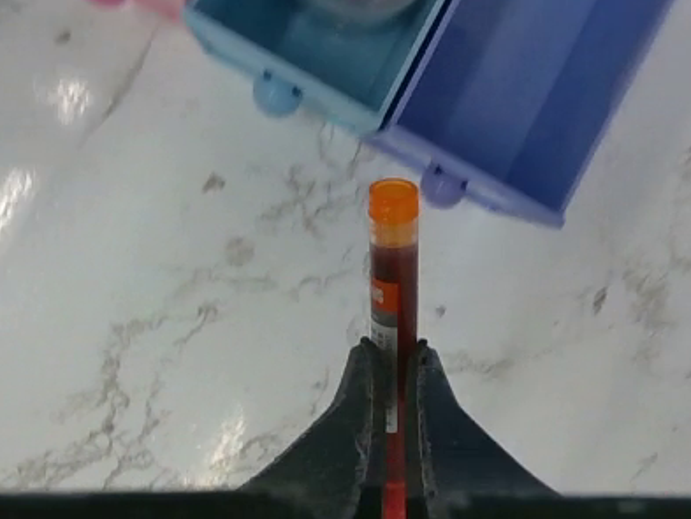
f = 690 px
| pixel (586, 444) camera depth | 34.0cm |
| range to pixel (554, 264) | 32.7cm |
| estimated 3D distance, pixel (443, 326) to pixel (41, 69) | 20.8cm |
